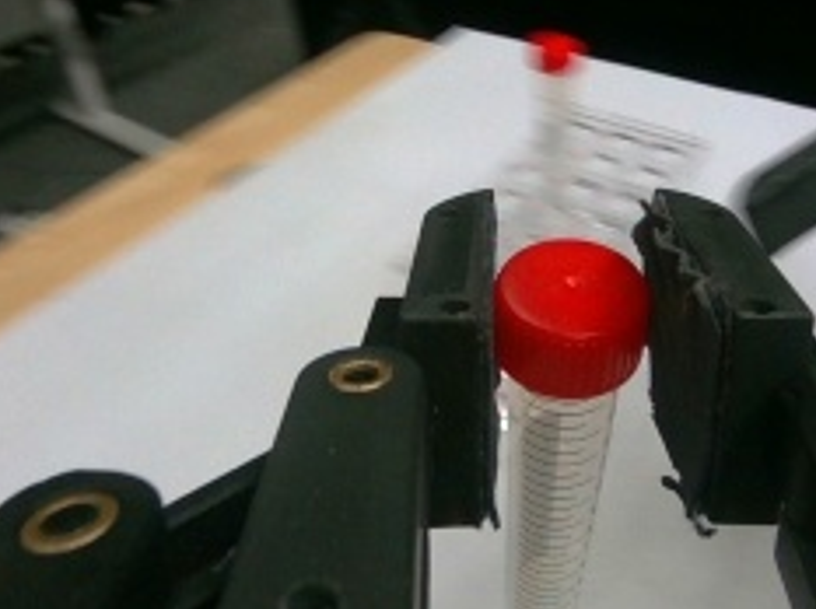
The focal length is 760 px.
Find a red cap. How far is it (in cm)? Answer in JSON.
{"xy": [569, 288], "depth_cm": 9.4}
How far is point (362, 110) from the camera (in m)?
0.55
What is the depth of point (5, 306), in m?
0.42
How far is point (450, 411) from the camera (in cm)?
7.9
